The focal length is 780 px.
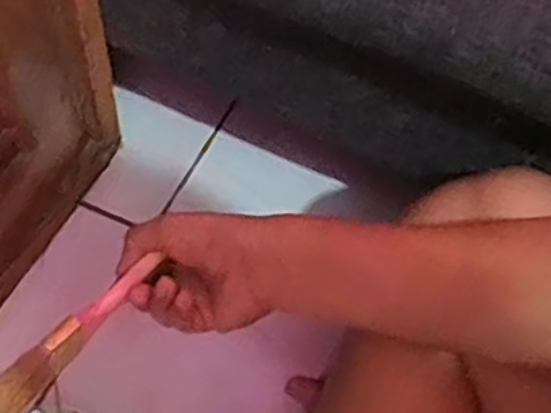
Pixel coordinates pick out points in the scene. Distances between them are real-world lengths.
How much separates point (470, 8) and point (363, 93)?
112 mm

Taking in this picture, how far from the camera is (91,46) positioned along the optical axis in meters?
0.677

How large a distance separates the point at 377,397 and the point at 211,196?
32.9cm

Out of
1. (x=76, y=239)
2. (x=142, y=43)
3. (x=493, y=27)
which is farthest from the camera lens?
(x=76, y=239)

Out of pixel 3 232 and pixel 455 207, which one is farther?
pixel 3 232

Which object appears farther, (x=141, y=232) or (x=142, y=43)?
(x=142, y=43)

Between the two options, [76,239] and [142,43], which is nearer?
[142,43]

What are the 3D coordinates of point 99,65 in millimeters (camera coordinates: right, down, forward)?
(-161, -129, 702)

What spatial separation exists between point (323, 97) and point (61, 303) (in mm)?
304

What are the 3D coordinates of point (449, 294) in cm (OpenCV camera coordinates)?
(9.7, 5.0, 45.1)

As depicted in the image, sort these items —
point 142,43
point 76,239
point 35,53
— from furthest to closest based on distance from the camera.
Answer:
1. point 76,239
2. point 142,43
3. point 35,53

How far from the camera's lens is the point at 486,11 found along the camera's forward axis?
1.656 ft

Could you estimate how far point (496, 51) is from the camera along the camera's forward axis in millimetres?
497

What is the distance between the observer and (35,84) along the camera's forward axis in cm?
63.2

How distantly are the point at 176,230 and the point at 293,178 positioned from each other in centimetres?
28.8

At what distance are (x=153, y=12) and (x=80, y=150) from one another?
176mm

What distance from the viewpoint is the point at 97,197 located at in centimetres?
77.1

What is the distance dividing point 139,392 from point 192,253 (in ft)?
0.712

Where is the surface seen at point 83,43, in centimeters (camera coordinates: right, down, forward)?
(-16.6, -14.0, 66.2)

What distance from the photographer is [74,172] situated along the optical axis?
75.1cm

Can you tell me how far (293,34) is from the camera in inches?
22.35

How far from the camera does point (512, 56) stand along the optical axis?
19.49 inches

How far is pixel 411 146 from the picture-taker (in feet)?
2.053
